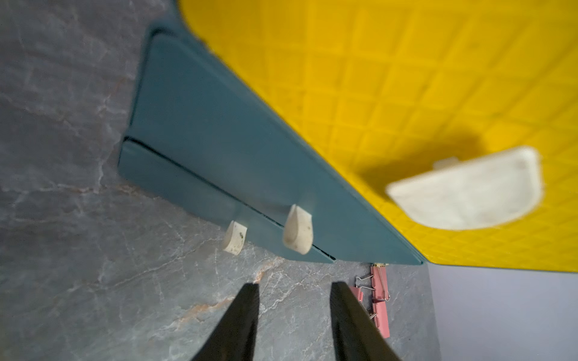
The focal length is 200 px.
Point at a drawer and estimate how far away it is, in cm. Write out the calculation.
Pixel: (201, 119)
Edge pixels: (140, 75), (382, 216)
Apparent span = sqrt((382 - 140)**2 + (216 - 75)**2) = 280 px
Real span ~ 11.1 cm
Distance = focal length * real span / apparent span = 200 * 11.1 / 280 = 7.9 cm
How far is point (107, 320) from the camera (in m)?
0.14
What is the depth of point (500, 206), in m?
0.06
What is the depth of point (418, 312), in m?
0.47
